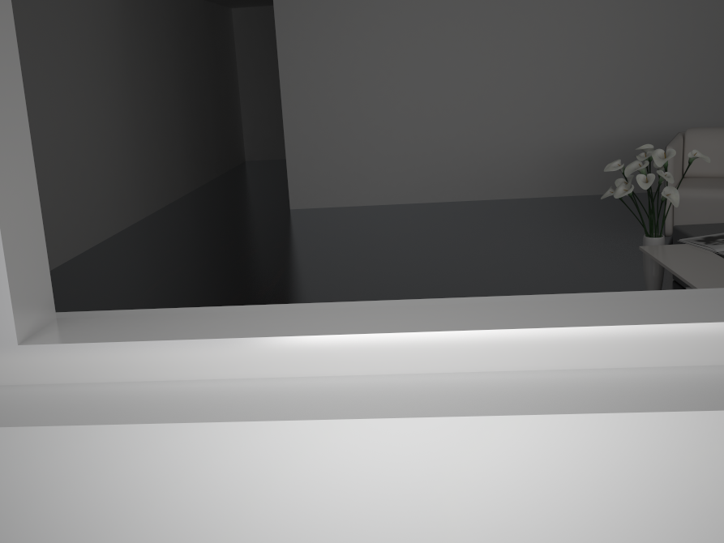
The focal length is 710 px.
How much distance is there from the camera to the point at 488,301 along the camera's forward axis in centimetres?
127

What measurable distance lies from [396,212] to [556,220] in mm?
1411

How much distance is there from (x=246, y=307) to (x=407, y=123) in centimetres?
539

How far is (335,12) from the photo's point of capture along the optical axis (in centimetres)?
624

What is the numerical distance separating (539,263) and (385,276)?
98 centimetres

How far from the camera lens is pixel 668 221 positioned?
15.4ft

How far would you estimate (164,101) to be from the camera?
24.2ft

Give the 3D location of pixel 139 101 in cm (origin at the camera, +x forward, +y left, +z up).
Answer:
(672, 214, 163)

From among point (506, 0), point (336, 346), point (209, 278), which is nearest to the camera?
point (336, 346)

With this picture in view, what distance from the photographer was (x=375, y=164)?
661 centimetres

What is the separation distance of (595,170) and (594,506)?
5524 mm

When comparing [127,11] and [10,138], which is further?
[127,11]

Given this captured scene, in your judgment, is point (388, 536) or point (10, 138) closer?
point (10, 138)

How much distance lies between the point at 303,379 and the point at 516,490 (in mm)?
597

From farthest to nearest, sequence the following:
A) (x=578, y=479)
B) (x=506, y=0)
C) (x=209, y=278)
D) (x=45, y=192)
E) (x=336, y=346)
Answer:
(x=506, y=0) → (x=45, y=192) → (x=209, y=278) → (x=578, y=479) → (x=336, y=346)

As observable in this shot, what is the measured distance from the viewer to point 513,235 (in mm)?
5267

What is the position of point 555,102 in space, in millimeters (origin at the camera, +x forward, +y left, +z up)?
(6320, -1754, 1524)

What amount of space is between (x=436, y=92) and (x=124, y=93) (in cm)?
285

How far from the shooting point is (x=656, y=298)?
1050 mm

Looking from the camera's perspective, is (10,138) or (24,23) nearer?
(10,138)

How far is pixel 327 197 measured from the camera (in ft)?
22.1

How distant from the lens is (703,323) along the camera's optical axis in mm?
951

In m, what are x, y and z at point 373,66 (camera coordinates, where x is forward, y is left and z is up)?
(6.35, -0.10, 1.87)
